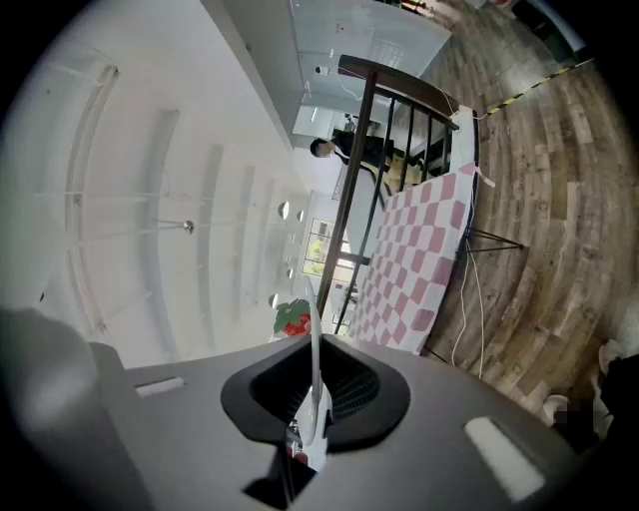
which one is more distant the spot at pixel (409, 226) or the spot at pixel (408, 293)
spot at pixel (409, 226)
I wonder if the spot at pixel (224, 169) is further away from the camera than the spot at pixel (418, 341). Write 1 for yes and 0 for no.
1
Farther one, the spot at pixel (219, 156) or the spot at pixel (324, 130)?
spot at pixel (324, 130)
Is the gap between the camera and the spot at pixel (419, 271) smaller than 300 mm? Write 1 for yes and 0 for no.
0
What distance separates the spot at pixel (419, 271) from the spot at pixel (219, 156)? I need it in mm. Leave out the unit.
3953
